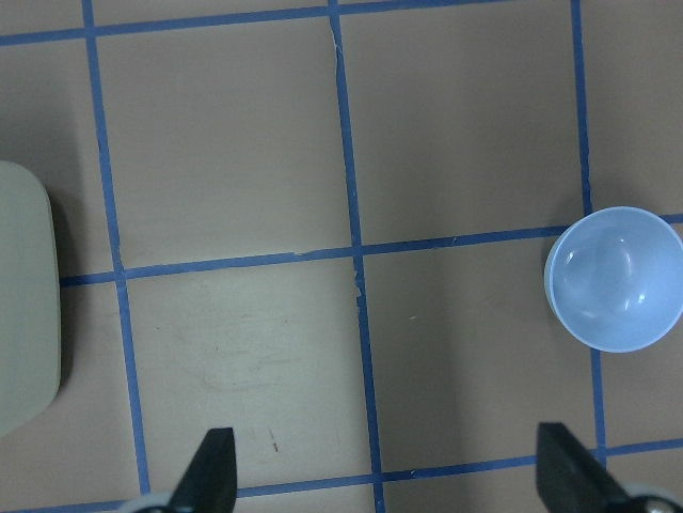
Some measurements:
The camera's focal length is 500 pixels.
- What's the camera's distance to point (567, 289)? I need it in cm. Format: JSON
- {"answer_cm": 52.2}
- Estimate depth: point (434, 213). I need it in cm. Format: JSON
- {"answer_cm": 50.7}
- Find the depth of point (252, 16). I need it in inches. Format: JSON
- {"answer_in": 18.8}
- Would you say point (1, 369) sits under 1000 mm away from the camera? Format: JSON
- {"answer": true}
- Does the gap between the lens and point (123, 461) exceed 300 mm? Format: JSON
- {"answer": true}
